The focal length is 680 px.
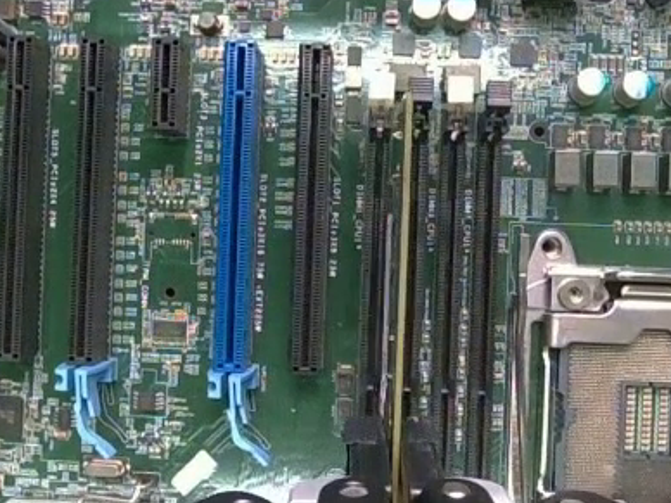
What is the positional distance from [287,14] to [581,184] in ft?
0.316

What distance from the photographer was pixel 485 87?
0.621 ft

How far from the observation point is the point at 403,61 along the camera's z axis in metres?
0.191

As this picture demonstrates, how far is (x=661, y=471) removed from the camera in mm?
186

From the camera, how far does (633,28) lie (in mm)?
187

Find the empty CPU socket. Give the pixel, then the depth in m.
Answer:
(658, 394), 0.186 m

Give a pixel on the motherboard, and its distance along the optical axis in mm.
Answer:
[189, 381], 196 mm

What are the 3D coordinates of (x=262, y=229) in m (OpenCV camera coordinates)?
(-0.021, -0.006, 0.194)

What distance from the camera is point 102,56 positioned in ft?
0.614

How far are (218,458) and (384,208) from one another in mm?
85

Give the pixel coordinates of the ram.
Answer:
(402, 327)

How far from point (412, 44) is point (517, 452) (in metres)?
0.118

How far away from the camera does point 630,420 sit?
0.187 metres

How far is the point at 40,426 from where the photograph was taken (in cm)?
19.8

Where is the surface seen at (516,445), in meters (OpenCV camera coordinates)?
(0.050, 0.054, 0.189)

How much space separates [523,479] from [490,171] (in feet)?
0.279

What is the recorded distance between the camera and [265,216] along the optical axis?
19.4cm
